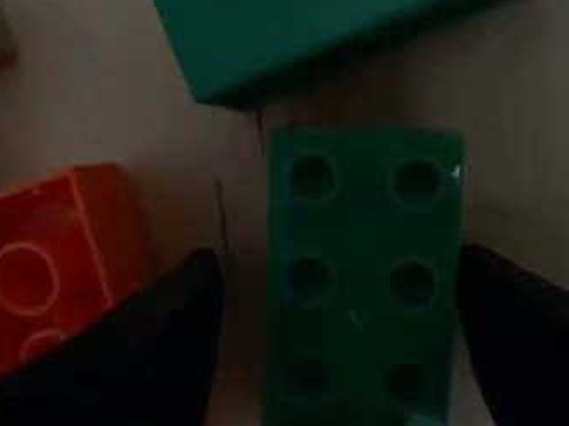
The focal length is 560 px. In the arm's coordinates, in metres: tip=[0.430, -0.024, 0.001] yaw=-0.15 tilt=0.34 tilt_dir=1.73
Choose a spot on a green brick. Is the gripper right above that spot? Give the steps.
Green brick: pixel (365, 189)
Spot straight below the gripper: (349, 280)
Gap right in the picture ~ 0.003 m
Gap up in the picture ~ 0.019 m
Picture right, in the arm's axes = (cos(yaw), sin(yaw)) = (cos(-0.15), sin(-0.15)) = (0.989, -0.149)
Picture up, in the arm's axes = (-sin(yaw), cos(yaw)) = (0.149, 0.989)
Move = gap right * picture right + gap up * picture up = 0.003 * (0.989, -0.149) + 0.019 * (0.149, 0.989) = (0.006, 0.018) m
Target = tip + move = (0.430, -0.024) + (0.006, 0.018) = (0.436, -0.006) m
Length of the move = sqrt(0.006**2 + 0.018**2) = 0.019 m
Lined up (within 0.02 m)? 0.019 < 0.02, so yes
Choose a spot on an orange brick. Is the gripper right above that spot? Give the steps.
Orange brick: pixel (36, 249)
Spot straight below the gripper: (349, 280)
Gap right in the picture ~ -0.051 m
Gap up in the picture ~ 0.008 m
Picture right, in the arm's axes = (cos(yaw), sin(yaw)) = (cos(-0.15), sin(-0.15)) = (0.989, -0.149)
Picture up, in the arm's axes = (-sin(yaw), cos(yaw)) = (0.149, 0.989)
Move = gap right * picture right + gap up * picture up = -0.051 * (0.989, -0.149) + 0.008 * (0.149, 0.989) = (-0.049, 0.016) m
Target = tip + move = (0.430, -0.024) + (-0.049, 0.016) = (0.381, -0.008) m
Length of the move = sqrt((-0.049)**2 + 0.016**2) = 0.052 m
Lined up (within 0.02 m)? 0.052 >= 0.02, so no
